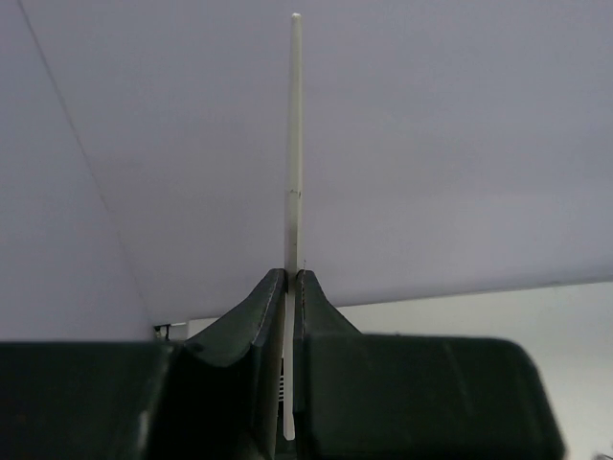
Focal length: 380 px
Give me the depth of the spot at (360, 67). Report lengths in millimetres. No need to be exact.
Looks like 317 millimetres.
Give me the depth of the spot at (594, 48). Report lengths in millimetres. No need to be exact.
Looks like 341 millimetres.
Give me the depth of the spot at (37, 163). Report lengths in millimetres. No need to be exact.
Looks like 266 millimetres.
